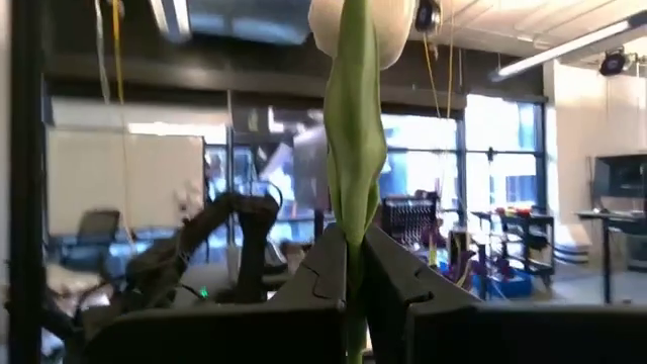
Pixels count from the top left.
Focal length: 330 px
Let me know the depth of the point at (27,176).
Approx. 0.52 meters
Is the white tulip seen at (349,132) or the point at (64,80) the nearer one?
The white tulip seen at (349,132)
At what distance from the camera does the point at (545,172) appear?
Approx. 4.51 meters
Where along the depth axis is the point at (537,264), counting from the camera?
Approx. 3.92 meters
How far from the white tulip seen at (349,132) is the point at (537,264)?
Approx. 4.67 meters
How far away does the point at (132,226) sit from the point where this was shot?
Approx. 2.90 meters
Tell me which of the point at (429,224) and the point at (439,137) sits nearer to the lens.
The point at (429,224)
